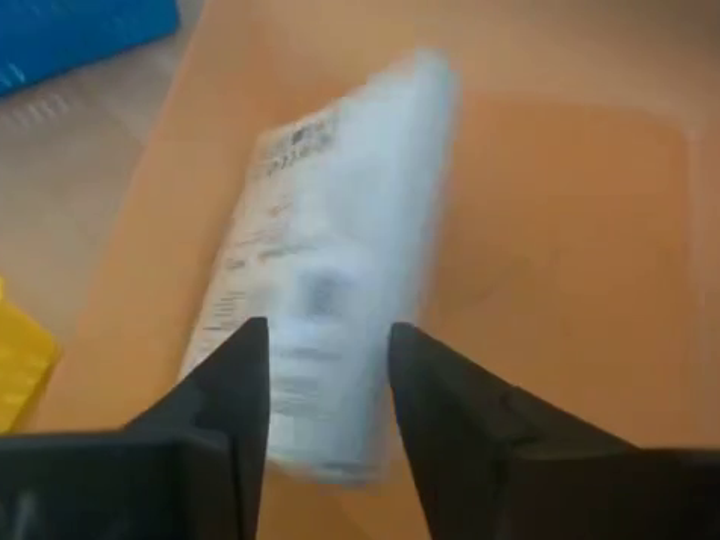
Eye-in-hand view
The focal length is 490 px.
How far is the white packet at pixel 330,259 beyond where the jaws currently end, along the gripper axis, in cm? 2.0 centimetres
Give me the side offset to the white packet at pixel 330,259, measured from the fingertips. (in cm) left: 0.1 centimetres
